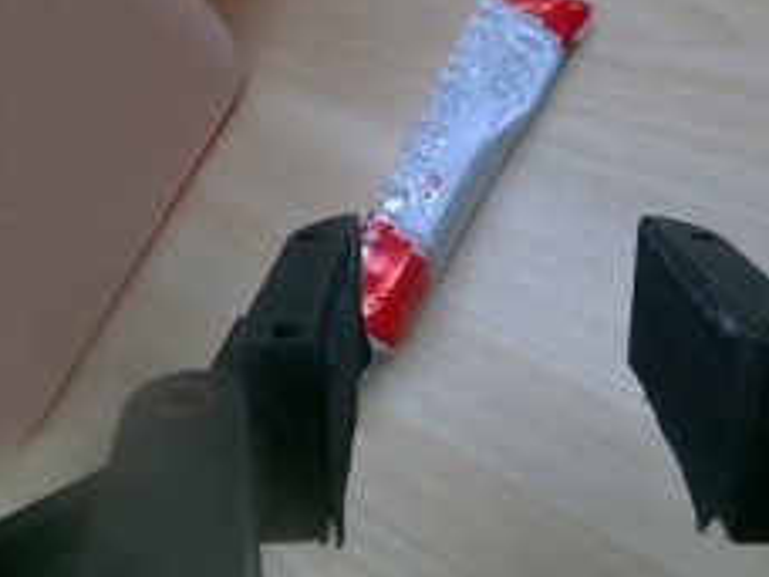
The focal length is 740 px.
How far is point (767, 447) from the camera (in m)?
0.071
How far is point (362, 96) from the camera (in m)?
0.223
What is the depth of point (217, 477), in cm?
5.7
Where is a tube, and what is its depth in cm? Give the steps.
Location: (463, 143)
Endpoints: (413, 134), (492, 180)
Apparent size = √((492 − 413)² + (180 − 134)²) = 91 px
Physical size ≈ 2.4 cm
Distance from the camera = focal length × physical size ÷ apparent size = 740 × 2.4 ÷ 91 = 19.5 cm
